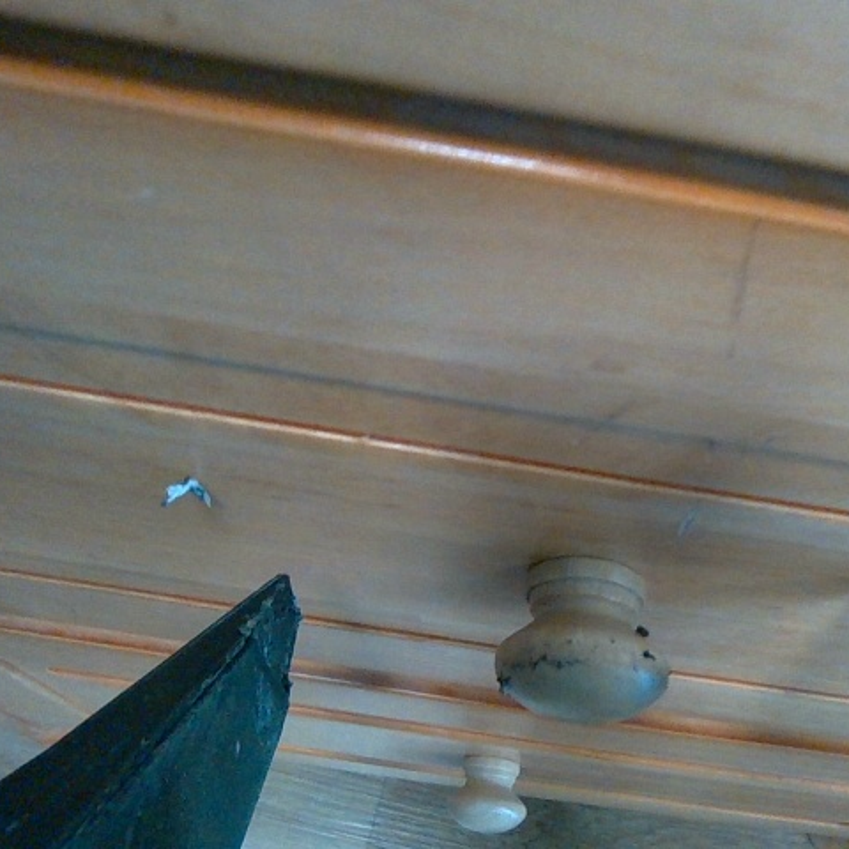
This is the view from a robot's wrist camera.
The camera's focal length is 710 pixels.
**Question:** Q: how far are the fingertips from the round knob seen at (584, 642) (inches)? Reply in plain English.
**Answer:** Distance is 0.4 in.

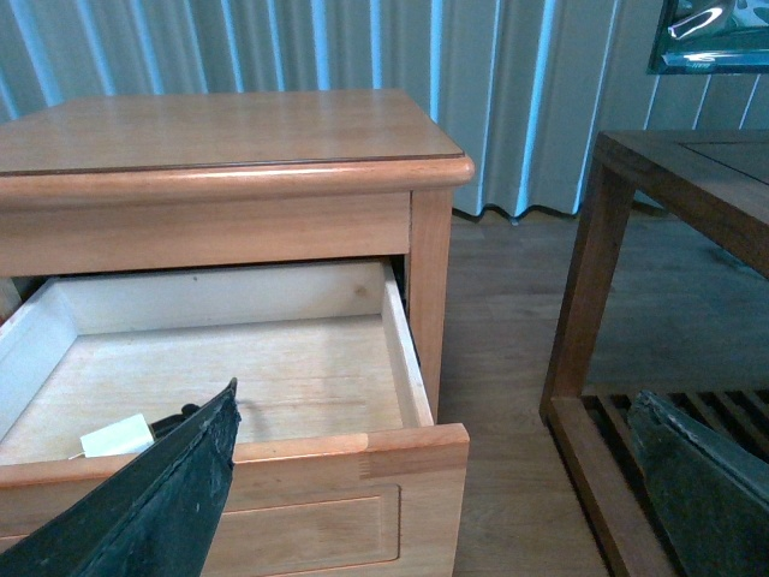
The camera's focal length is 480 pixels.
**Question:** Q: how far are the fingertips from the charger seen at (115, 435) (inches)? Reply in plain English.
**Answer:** Distance is 14.0 in.

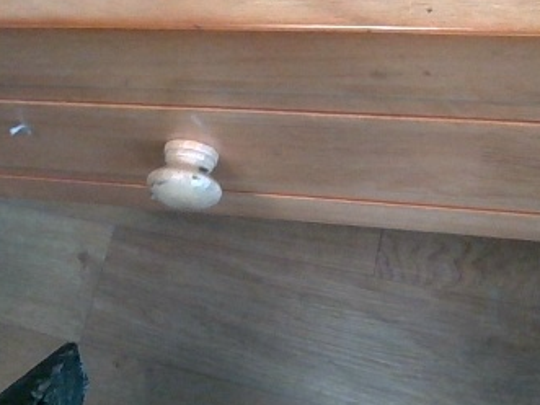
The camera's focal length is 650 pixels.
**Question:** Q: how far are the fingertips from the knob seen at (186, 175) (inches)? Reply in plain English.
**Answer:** Distance is 4.7 in.

